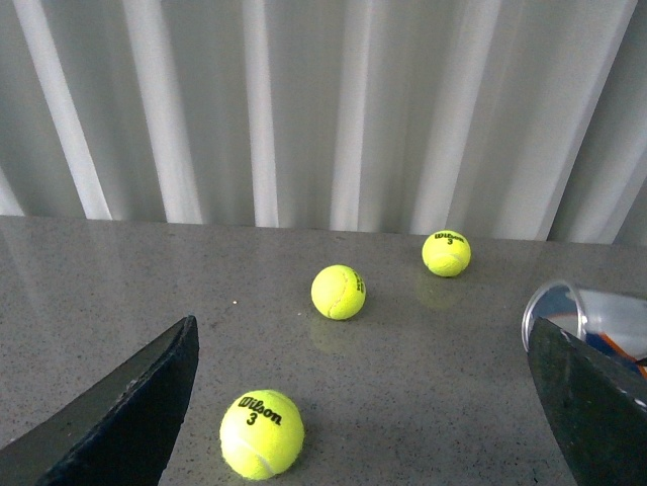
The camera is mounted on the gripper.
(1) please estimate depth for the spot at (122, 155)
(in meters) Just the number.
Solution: 0.663
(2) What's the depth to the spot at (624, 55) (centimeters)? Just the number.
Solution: 56.3
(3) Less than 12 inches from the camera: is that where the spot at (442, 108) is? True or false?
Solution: False.
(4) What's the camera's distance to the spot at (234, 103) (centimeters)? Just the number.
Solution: 61.5
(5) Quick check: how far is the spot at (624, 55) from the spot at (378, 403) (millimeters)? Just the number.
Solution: 586
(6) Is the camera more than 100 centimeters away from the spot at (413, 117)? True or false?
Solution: False.
